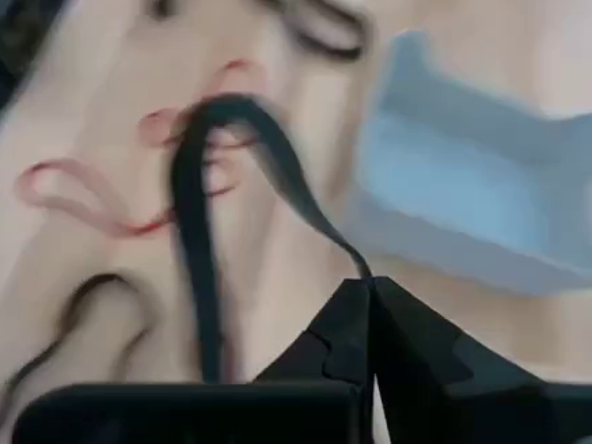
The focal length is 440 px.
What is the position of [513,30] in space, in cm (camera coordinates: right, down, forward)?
(23.2, -20.3, 44.9)

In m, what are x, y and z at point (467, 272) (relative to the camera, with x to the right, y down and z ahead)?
(0.124, 0.036, 0.310)

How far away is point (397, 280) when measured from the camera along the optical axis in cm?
31.6

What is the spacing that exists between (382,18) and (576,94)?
0.22 meters

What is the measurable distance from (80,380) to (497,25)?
484mm

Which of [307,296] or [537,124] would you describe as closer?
[307,296]

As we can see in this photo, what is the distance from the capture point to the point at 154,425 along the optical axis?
36 mm

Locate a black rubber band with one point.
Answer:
(190, 189)

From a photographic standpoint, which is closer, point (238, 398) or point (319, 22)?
point (238, 398)

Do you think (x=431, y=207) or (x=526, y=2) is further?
(x=526, y=2)

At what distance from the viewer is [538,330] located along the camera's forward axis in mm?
327

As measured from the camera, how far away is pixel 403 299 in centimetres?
8.8

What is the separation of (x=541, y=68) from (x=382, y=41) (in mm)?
180

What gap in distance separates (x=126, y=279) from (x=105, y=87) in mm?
139

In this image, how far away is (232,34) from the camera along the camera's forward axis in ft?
1.18

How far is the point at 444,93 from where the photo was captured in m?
0.33

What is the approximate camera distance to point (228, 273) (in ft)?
0.95

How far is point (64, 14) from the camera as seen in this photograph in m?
0.33
